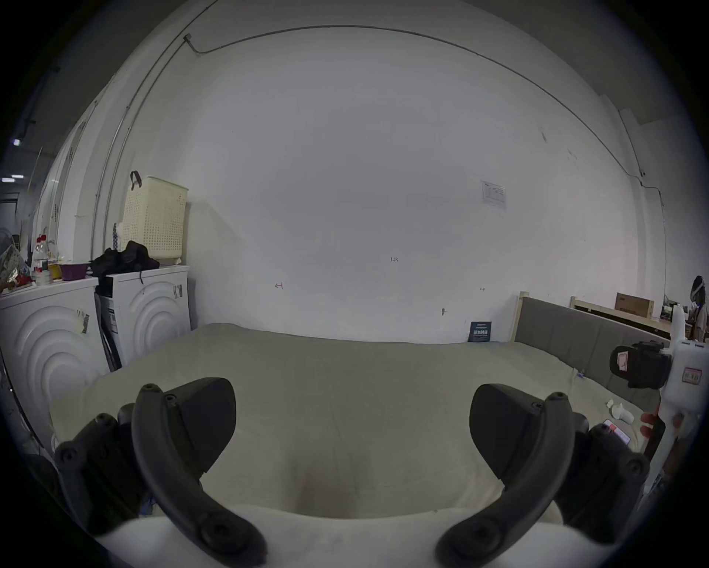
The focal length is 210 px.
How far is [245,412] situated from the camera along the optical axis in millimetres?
455

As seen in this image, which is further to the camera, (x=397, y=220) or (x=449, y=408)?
(x=397, y=220)

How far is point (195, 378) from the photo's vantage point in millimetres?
534

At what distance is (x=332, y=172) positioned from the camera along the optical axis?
1.082 m

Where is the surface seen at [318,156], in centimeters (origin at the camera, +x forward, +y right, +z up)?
(106.5, -21.5, 75.1)

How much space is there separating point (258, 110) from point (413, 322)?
1.742m

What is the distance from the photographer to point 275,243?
112.7 centimetres

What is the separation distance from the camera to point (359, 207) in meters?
1.112

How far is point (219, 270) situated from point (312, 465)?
1203 millimetres

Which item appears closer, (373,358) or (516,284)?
(373,358)

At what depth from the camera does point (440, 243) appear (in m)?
1.151

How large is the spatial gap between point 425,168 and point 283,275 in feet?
3.470

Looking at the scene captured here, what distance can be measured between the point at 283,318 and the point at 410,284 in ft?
2.524

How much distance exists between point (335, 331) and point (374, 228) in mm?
627

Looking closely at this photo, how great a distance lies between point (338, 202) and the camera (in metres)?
1.105

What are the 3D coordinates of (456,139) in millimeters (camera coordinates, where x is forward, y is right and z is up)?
(1063, 670, 963)

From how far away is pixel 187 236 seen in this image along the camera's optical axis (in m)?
1.101

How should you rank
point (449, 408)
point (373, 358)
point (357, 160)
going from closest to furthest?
point (449, 408), point (373, 358), point (357, 160)

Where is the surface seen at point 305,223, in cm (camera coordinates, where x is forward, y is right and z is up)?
(111.7, -27.5, 34.2)

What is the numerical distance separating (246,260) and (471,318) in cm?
144.1

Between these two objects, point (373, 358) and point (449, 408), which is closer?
point (449, 408)

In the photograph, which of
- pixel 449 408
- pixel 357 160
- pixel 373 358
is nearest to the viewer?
pixel 449 408

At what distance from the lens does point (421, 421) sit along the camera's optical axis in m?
0.500
